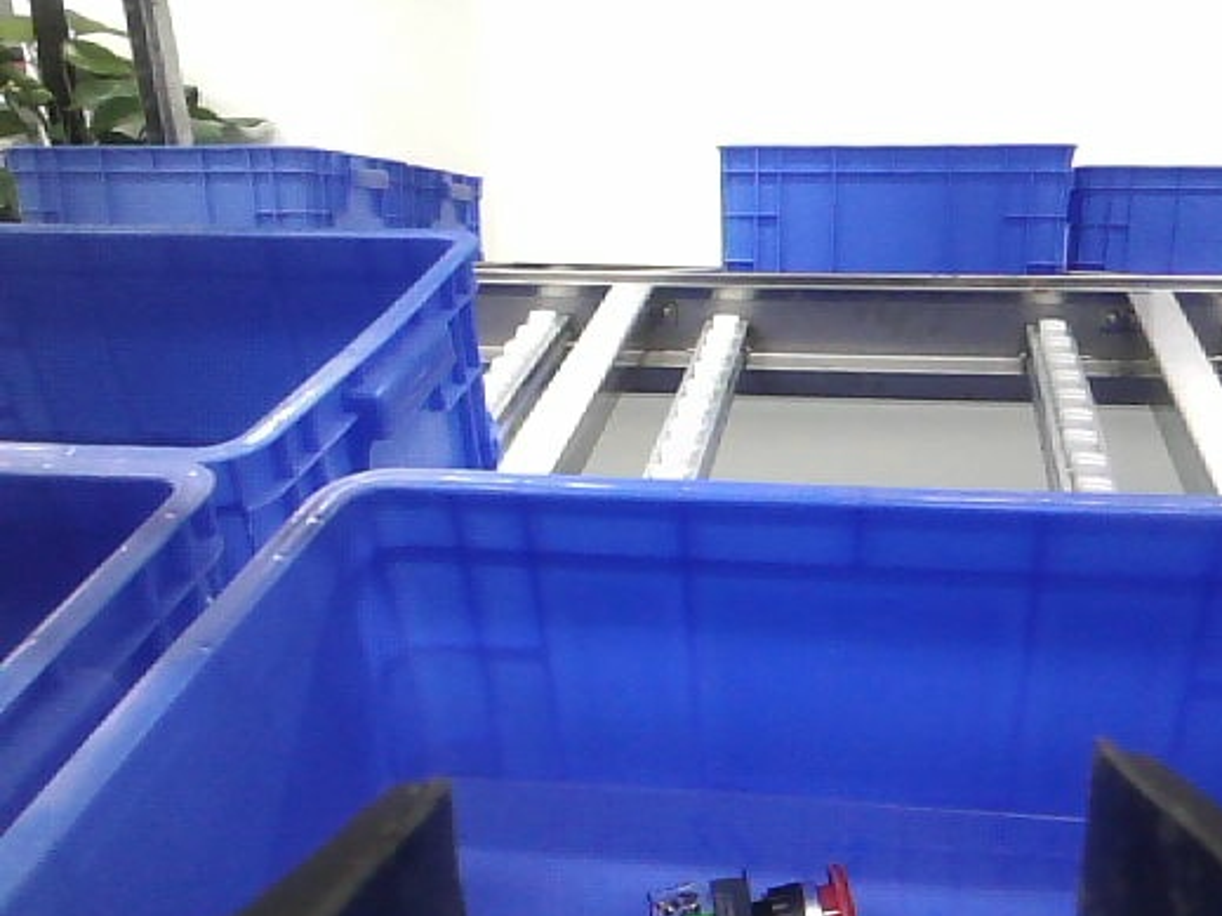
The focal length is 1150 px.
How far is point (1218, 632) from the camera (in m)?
0.443
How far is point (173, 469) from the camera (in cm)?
47.0
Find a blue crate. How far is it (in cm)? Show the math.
Position in the image: (804, 208)
Edge pixels: (724, 209), (1065, 209)
Span in pixels = 1065 - 724 = 341 px
Physical span ~ 39.0 cm
Distance = focal length * physical span / span in pixels = 1150 * 39.0 / 341 = 131.5 cm
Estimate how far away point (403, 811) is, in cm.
10.4
